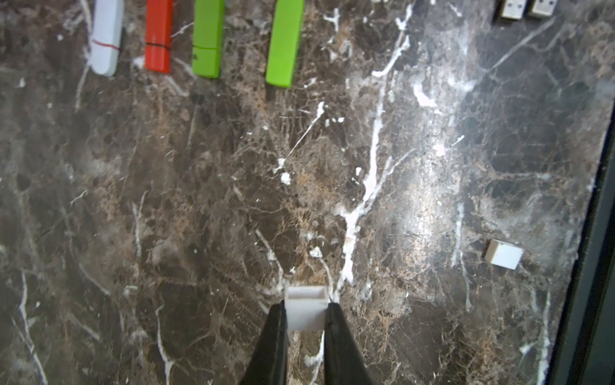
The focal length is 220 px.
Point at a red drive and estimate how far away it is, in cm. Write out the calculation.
Location: (159, 19)
Edges: (146, 35), (170, 36)
Apparent size = √((170 - 146)² + (36 - 35)²) = 24 px
Physical size ≈ 1.8 cm
Depth = focal length × physical size / apparent size = 220 × 1.8 / 24 = 16.5 cm
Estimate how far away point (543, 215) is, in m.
0.157
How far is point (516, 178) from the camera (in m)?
0.155
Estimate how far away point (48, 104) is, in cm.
19.3
